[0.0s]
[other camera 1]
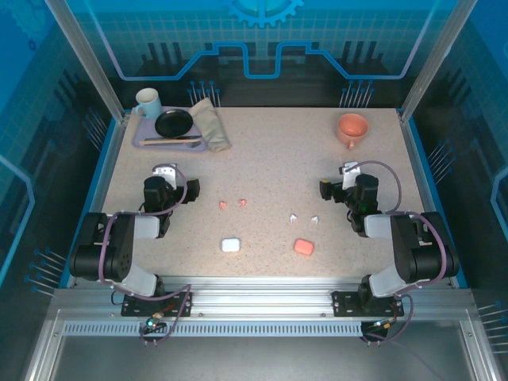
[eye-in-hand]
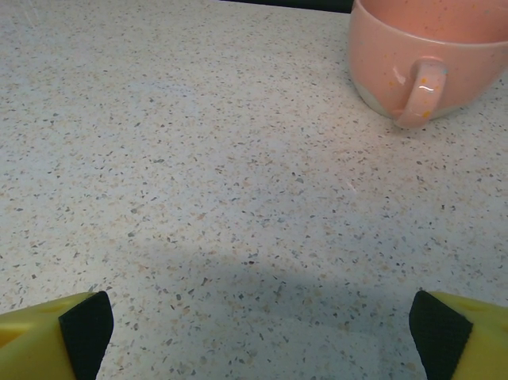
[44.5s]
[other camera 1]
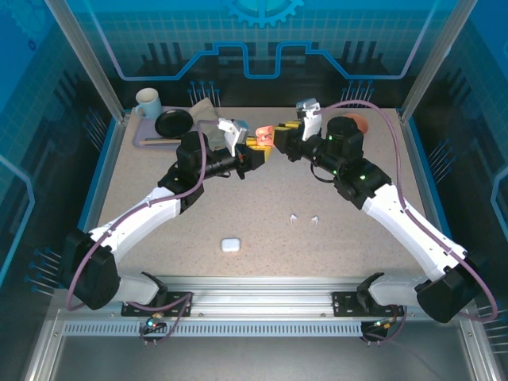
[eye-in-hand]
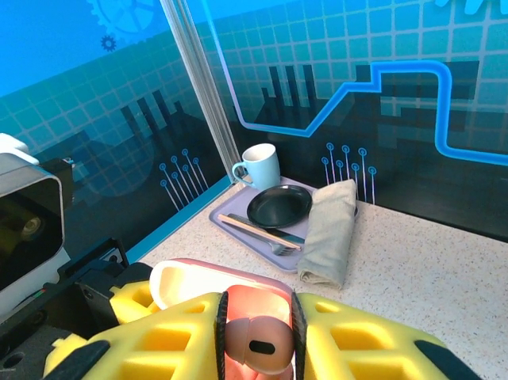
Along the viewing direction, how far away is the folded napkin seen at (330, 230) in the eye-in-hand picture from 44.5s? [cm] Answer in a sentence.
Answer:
The range from the camera to the folded napkin seen at (330, 230) in the eye-in-hand picture from 44.5s is 59.2 cm.
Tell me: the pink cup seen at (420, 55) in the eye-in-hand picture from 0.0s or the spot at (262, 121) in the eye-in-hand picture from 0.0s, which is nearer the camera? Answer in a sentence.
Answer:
Of the pink cup seen at (420, 55) in the eye-in-hand picture from 0.0s and the spot at (262, 121) in the eye-in-hand picture from 0.0s, the shallower in depth is the pink cup seen at (420, 55) in the eye-in-hand picture from 0.0s.
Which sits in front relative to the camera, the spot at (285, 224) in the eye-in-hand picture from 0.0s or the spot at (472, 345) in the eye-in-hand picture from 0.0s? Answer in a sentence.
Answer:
Between the spot at (285, 224) in the eye-in-hand picture from 0.0s and the spot at (472, 345) in the eye-in-hand picture from 0.0s, the lens is nearest to the spot at (472, 345) in the eye-in-hand picture from 0.0s.
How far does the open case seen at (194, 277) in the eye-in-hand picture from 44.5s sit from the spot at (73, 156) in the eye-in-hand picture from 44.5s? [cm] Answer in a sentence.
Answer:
The estimated distance from the open case seen at (194, 277) in the eye-in-hand picture from 44.5s to the spot at (73, 156) in the eye-in-hand picture from 44.5s is 64.6 cm.
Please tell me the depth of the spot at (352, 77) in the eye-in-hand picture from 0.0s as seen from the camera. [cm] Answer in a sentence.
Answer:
In camera coordinates, the spot at (352, 77) in the eye-in-hand picture from 0.0s has a depth of 25.3 cm.
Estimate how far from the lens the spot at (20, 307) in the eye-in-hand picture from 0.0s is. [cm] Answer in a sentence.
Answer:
The estimated depth of the spot at (20, 307) in the eye-in-hand picture from 0.0s from the camera is 16.0 cm.
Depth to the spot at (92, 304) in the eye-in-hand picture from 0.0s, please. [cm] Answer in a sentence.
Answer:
The spot at (92, 304) in the eye-in-hand picture from 0.0s appears at a camera distance of 8.4 cm.
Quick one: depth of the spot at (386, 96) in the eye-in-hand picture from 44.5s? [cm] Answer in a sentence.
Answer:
Looking through the camera, the spot at (386, 96) in the eye-in-hand picture from 44.5s is about 51.0 cm away.
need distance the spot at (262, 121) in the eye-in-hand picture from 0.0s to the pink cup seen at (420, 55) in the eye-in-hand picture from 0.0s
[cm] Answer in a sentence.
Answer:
As the crow flies, the spot at (262, 121) in the eye-in-hand picture from 0.0s to the pink cup seen at (420, 55) in the eye-in-hand picture from 0.0s is 11.7 cm.
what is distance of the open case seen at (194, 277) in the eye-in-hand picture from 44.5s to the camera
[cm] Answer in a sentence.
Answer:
From the lens, the open case seen at (194, 277) in the eye-in-hand picture from 44.5s is about 11.6 cm away.
